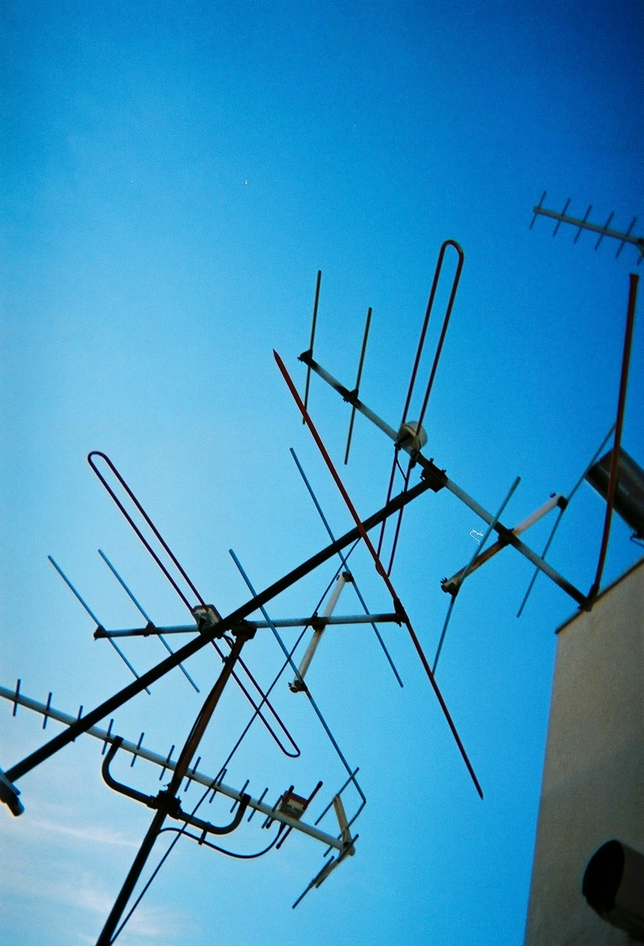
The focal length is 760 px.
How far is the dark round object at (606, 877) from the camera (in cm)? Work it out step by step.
Edges: (615, 840), (595, 911)
Real size: about 26.6 cm
Size in pixels = sqrt((615 - 595)^2 + (911 - 840)^2) = 74 px
Distance = focal length * real size / size in pixels = 760 * 26.6 / 74 = 273.2 cm
